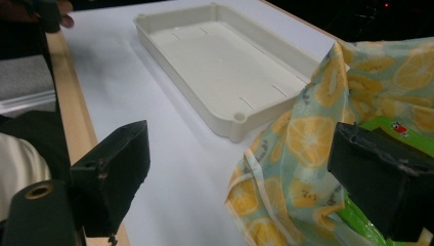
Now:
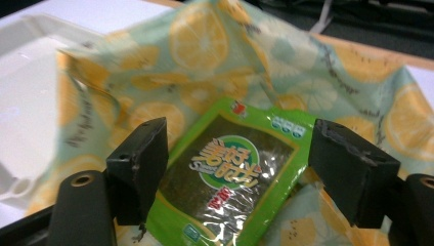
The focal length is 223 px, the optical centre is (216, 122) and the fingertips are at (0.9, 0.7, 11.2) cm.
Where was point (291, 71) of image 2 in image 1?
out of view
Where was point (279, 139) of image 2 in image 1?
out of view
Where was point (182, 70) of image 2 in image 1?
[388, 82]
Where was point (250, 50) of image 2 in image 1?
out of view
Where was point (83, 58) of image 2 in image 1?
[348, 51]
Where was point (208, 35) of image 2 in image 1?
[428, 65]
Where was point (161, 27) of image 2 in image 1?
[403, 48]
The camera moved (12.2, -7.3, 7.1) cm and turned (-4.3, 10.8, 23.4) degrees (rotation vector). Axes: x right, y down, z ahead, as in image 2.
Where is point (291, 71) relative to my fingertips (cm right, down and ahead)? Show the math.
Match in image 1: out of view, so can't triangulate
Estimated depth ≈ 16.0 cm
Right of the camera = (x - centre x) * depth / focal length = (291 - 216) * 16.0 / 223 = 5.4 cm
Down from the camera = (y - centre y) * depth / focal length = (71 - 122) * 16.0 / 223 = -3.7 cm
Offset = (right, down, depth) - fingertips = (5.4, -3.7, 16.0) - (0.9, 0.7, 11.2) = (4.5, -4.4, 4.8) cm
Is that point where the fingertips would close? no
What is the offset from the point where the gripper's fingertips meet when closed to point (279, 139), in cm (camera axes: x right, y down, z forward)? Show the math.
Match in image 1: out of view, so can't triangulate
Estimated depth ≈ 18.2 cm
Right of the camera = (x - centre x) * depth / focal length = (279 - 216) * 18.2 / 223 = 5.1 cm
Down from the camera = (y - centre y) * depth / focal length = (139 - 122) * 18.2 / 223 = 1.4 cm
Offset = (right, down, depth) - fingertips = (5.1, 1.4, 18.2) - (0.9, 0.7, 11.2) = (4.2, 0.7, 7.0) cm
Is that point where the fingertips would close? no
